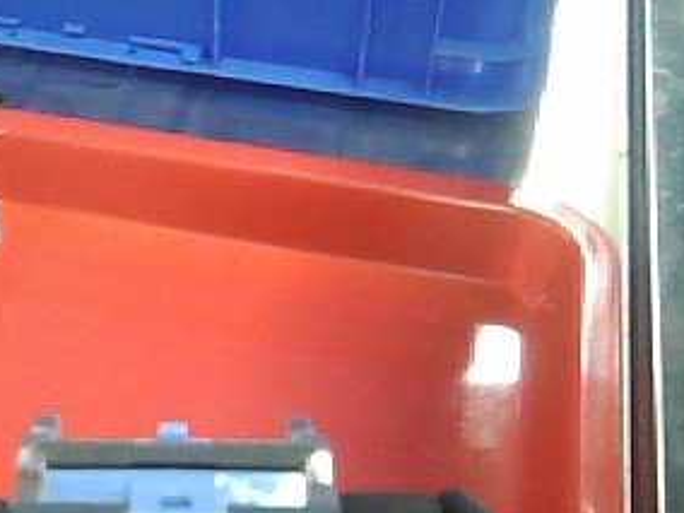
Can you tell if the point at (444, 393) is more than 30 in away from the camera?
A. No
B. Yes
A
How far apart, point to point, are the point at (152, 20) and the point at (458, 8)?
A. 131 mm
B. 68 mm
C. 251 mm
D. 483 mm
A
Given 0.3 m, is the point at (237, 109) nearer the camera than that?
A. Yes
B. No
B
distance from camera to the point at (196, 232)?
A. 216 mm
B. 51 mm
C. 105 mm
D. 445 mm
D
